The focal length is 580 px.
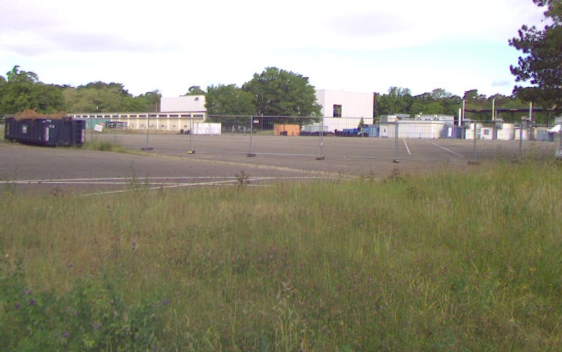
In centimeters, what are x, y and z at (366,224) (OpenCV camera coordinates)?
(100, 56, 720)

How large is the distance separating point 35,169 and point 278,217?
944 cm

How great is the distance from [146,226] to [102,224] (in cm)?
49

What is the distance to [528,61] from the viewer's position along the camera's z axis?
32.1 meters

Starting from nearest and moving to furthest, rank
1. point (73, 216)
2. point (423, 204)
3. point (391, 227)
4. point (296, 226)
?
1. point (73, 216)
2. point (296, 226)
3. point (391, 227)
4. point (423, 204)

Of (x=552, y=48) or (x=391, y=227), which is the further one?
(x=552, y=48)

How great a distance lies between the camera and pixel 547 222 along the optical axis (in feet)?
21.9

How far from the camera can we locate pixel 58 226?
618 cm

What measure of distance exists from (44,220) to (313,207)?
367 cm

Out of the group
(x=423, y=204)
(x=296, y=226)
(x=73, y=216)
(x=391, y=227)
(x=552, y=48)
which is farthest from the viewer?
(x=552, y=48)

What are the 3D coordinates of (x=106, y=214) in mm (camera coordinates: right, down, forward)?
(-2057, 444, 6745)

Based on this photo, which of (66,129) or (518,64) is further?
(518,64)

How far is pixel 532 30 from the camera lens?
31621 mm

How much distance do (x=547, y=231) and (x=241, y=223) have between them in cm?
328

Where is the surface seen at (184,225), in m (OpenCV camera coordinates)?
(-1.12, 0.55, 6.66)

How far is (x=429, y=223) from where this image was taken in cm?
772

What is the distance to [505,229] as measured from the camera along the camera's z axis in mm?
6431

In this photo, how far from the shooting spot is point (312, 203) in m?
8.46

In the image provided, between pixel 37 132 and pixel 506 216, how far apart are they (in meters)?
29.6

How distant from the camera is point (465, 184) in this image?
10.1 meters

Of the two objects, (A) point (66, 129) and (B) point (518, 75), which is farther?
(B) point (518, 75)

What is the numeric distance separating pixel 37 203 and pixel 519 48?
102 ft

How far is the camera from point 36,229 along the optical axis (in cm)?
603
